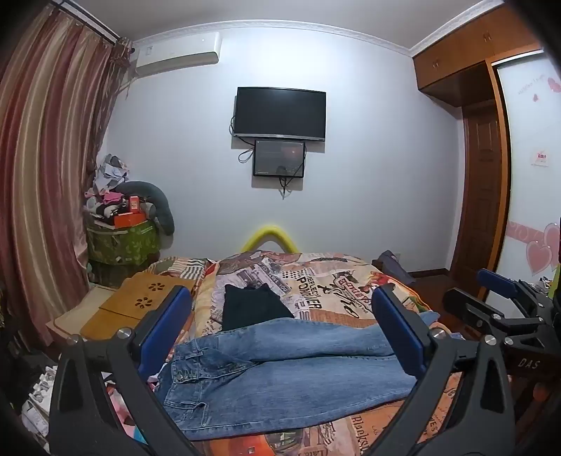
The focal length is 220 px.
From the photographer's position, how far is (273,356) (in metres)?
0.402

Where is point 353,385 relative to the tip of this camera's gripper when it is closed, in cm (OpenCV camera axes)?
(13.1, 25.3, 16.7)

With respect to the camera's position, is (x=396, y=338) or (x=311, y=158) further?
(x=311, y=158)

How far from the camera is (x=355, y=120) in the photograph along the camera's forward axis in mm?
1666

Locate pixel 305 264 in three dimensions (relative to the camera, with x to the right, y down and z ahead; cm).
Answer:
(11.5, 17.8, 100.8)

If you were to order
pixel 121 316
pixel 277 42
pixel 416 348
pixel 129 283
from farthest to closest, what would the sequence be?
1. pixel 277 42
2. pixel 129 283
3. pixel 121 316
4. pixel 416 348

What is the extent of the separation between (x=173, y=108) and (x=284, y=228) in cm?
148.6

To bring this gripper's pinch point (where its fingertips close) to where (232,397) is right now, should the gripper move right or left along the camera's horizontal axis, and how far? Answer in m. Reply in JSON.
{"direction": "left", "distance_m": 0.084}

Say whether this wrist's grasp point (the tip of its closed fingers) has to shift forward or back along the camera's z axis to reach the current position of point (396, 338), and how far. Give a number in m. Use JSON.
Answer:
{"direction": "back", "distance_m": 0.043}

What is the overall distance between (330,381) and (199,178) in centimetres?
172.2

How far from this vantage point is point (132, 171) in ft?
5.254

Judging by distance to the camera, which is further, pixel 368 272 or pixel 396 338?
pixel 368 272

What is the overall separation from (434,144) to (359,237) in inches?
53.04

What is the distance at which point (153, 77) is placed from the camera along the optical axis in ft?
4.723

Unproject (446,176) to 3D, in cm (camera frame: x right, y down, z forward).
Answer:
(183.6, -55.6, 183.8)

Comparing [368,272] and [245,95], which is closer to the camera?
[368,272]

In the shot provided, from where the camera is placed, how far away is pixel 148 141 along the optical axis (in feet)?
5.152

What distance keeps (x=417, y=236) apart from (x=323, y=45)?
2.158m

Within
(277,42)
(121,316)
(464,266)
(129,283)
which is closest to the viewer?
(121,316)

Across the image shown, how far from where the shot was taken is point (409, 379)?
0.976 ft

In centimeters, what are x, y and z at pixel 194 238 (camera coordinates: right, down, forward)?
(-76.1, 10.6, 178.8)

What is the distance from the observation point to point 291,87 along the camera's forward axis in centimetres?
157.1

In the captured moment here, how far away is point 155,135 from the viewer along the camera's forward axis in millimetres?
1568

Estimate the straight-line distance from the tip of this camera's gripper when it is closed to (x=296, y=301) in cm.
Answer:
59.7

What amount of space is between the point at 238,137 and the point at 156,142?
75.8 cm

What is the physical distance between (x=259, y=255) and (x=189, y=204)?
1003mm

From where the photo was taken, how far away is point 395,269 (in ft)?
5.745
